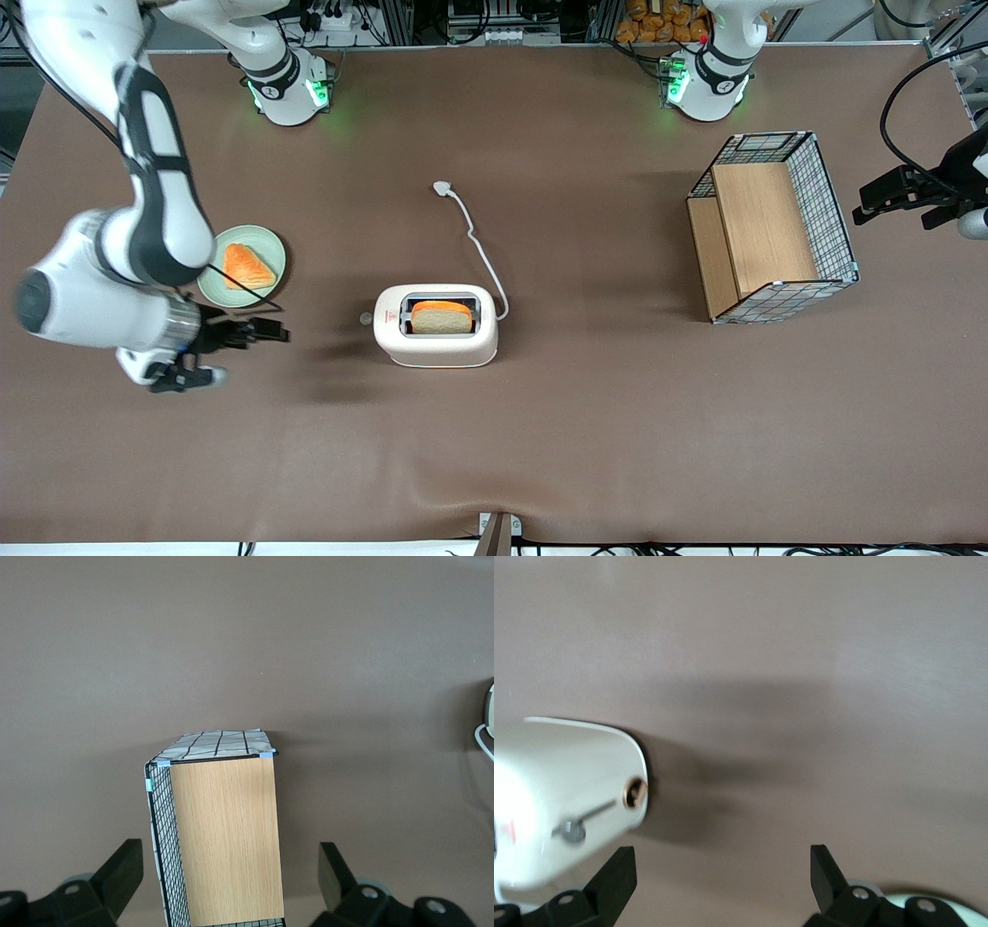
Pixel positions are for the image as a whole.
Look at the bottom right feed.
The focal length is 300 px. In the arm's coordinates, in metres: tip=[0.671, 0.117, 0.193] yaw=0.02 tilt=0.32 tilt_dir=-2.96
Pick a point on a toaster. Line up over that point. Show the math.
Toaster: pixel (564, 788)
Spot straight below the gripper: (789, 758)
Offset right in the picture ≈ -0.187 m
Offset up in the picture ≈ -0.009 m
Picture right, in the arm's axes = (cos(yaw), sin(yaw)) = (cos(0.02), sin(0.02)) = (1.000, 0.020)
Picture up, in the arm's axes = (-sin(yaw), cos(yaw)) = (-0.020, 1.000)
Move = offset right × picture right + offset up × picture up = -0.187 × (1.000, 0.020) + (-0.009) × (-0.020, 1.000) = (-0.187, -0.013) m
Goal = tip + move = (0.671, 0.117) + (-0.187, -0.013) = (0.484, 0.104) m
Length of the move = √((-0.187)² + (-0.013)²) = 0.187 m
Lined up already (within 0.02 m)? 0.187 ≥ 0.02, so no
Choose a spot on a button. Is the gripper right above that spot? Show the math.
Button: pixel (570, 830)
Spot straight below the gripper: (789, 758)
Offset right in the picture ≈ -0.178 m
Offset up in the picture ≈ -0.045 m
Picture right, in the arm's axes = (cos(yaw), sin(yaw)) = (cos(0.02), sin(0.02)) = (1.000, 0.020)
Picture up, in the arm's axes = (-sin(yaw), cos(yaw)) = (-0.020, 1.000)
Move = offset right × picture right + offset up × picture up = -0.178 × (1.000, 0.020) + (-0.045) × (-0.020, 1.000) = (-0.177, -0.049) m
Goal = tip + move = (0.671, 0.117) + (-0.177, -0.049) = (0.494, 0.068) m
Length of the move = √((-0.177)² + (-0.049)²) = 0.184 m
Lined up (within 0.02 m)? 0.184 ≥ 0.02, so no
